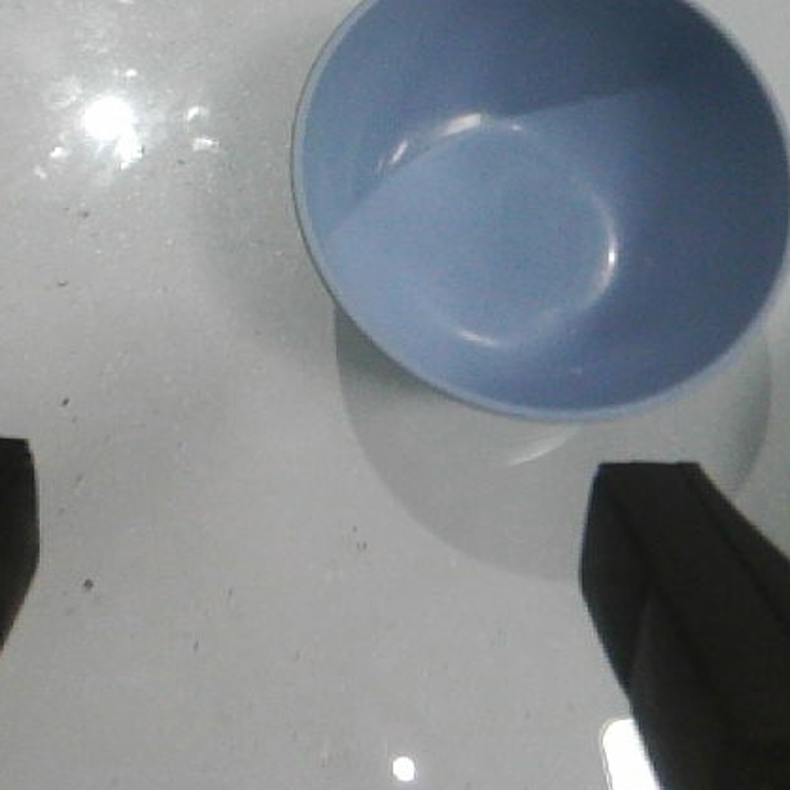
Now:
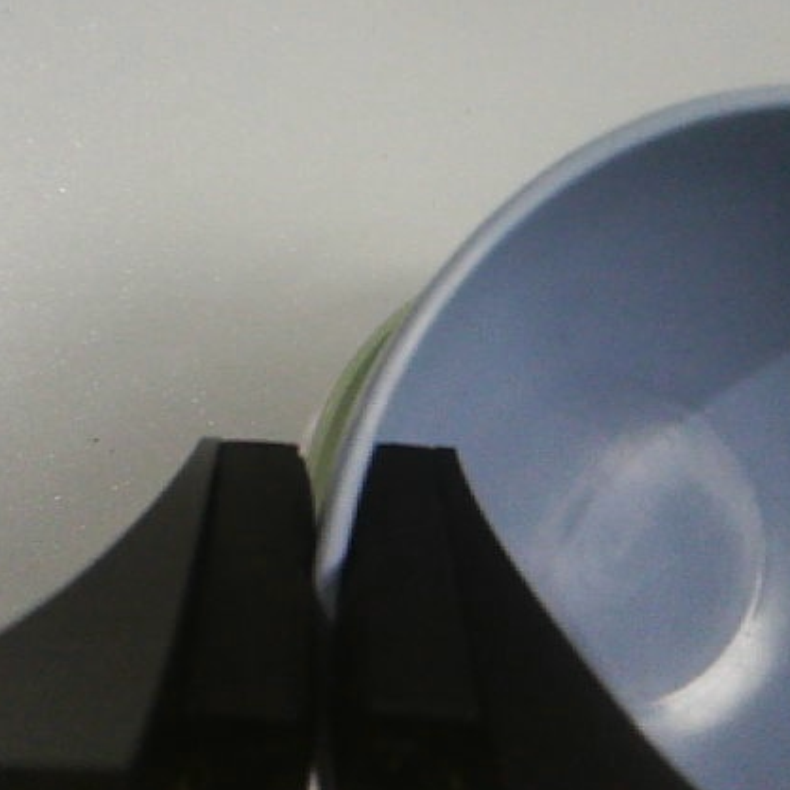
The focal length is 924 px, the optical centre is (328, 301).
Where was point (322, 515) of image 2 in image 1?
on the gripper
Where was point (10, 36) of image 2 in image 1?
out of view
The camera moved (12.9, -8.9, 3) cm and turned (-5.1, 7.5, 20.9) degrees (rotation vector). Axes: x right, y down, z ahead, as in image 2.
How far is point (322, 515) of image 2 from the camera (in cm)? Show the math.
In image 1: it moves with the camera, so can't triangulate
Depth: about 10.3 cm
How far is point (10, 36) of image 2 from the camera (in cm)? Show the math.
In image 1: out of view, so can't triangulate
Depth: about 29.8 cm
